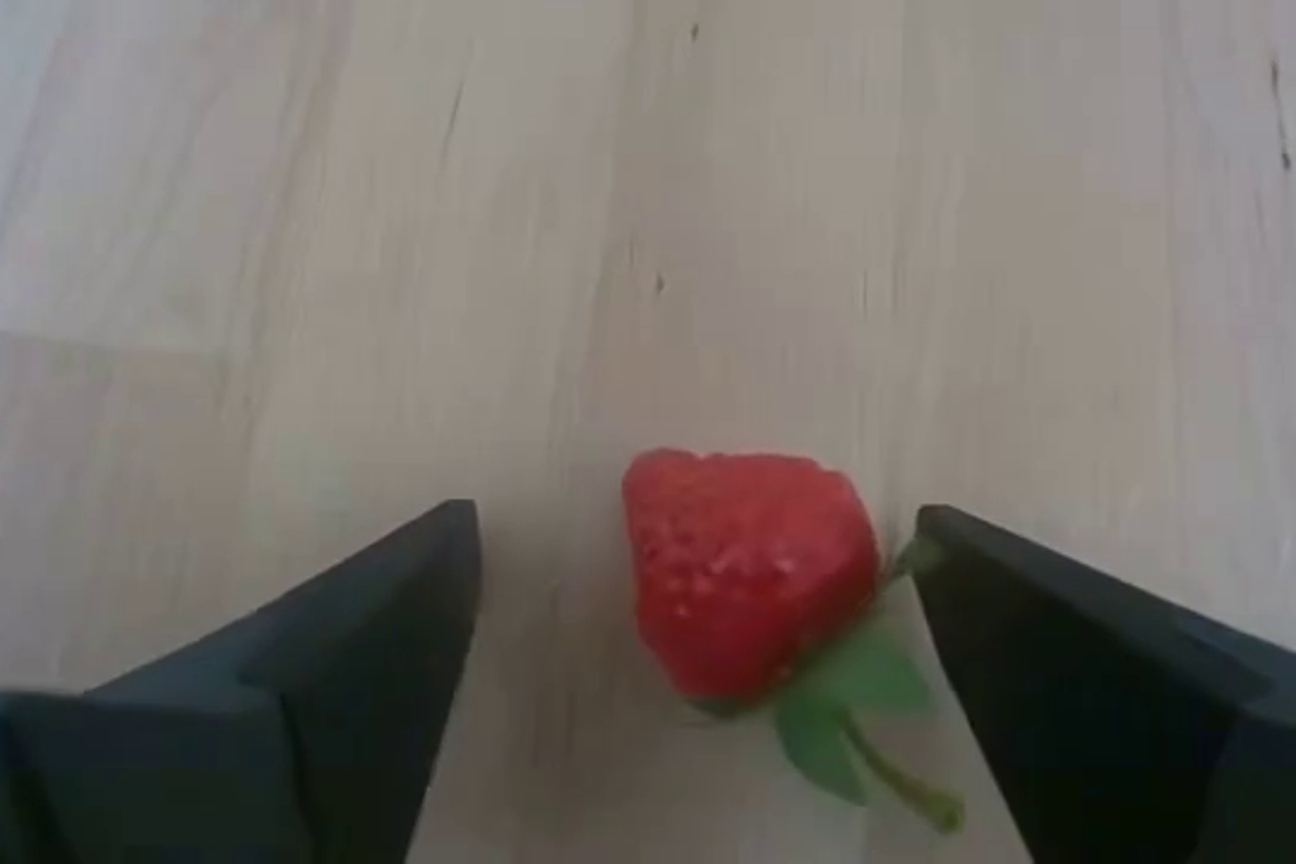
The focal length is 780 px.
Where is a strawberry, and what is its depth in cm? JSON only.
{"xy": [747, 524], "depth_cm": 9.7}
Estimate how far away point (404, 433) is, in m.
0.12
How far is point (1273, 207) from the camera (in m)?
0.14
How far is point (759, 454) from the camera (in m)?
0.11
